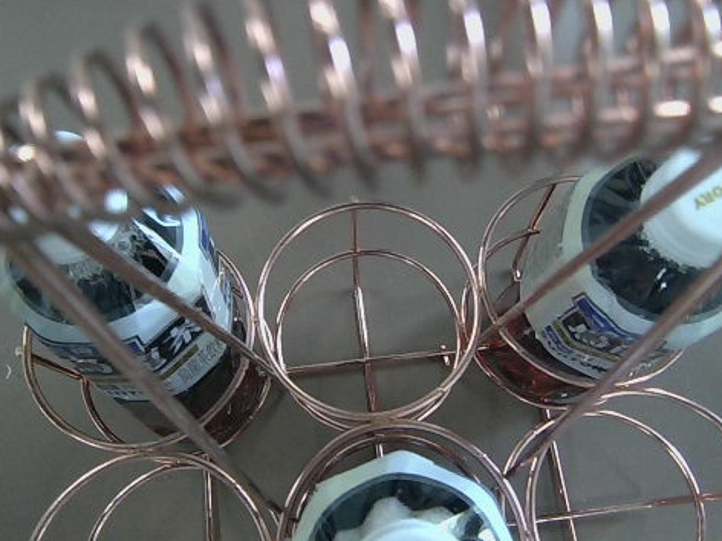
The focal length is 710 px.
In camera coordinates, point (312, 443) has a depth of 0.368 m.
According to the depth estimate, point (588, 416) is 0.372 m from the camera.
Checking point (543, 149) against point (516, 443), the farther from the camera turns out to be point (516, 443).
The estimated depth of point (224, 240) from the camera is 0.404 m.
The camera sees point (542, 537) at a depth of 0.355 m.
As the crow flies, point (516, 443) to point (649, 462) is 0.068 m.
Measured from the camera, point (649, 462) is 0.365 m away.
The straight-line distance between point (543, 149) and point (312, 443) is 0.322 m.
